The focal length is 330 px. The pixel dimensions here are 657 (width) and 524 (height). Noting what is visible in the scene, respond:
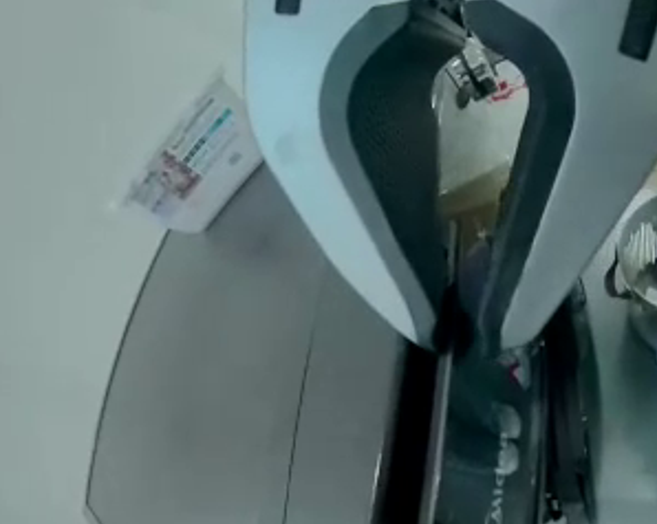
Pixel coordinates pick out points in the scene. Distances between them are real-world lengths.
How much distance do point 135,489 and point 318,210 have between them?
0.911 feet

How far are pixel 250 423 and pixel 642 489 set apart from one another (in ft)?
2.877

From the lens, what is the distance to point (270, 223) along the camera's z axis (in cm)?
26.2

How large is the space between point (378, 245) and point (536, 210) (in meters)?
0.046

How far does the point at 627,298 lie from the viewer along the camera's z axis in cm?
53.8

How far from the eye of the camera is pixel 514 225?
0.274 ft

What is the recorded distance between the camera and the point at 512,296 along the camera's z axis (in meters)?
0.090

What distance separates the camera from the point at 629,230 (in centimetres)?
54.6

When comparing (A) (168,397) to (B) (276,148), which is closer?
(B) (276,148)

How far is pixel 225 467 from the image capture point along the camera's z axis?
152mm

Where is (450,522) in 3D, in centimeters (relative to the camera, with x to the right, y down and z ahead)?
(3.8, 8.9, 8.5)

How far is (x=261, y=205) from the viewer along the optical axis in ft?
0.974

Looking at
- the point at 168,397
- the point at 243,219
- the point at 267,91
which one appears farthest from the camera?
the point at 243,219

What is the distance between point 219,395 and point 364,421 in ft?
0.377

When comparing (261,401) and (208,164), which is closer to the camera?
(261,401)

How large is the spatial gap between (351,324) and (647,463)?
0.858 m

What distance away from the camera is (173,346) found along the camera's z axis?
28.5cm

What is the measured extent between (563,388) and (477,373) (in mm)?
149

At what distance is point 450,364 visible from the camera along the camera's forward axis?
11.6 centimetres

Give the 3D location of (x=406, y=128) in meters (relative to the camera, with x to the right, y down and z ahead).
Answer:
(0.024, -0.045, 0.112)

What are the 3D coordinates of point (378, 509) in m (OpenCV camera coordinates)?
(0.013, 0.087, 0.095)

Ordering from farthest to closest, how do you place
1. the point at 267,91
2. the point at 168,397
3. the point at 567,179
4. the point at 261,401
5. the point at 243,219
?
the point at 243,219, the point at 168,397, the point at 261,401, the point at 267,91, the point at 567,179

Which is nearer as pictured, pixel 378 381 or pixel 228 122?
pixel 378 381
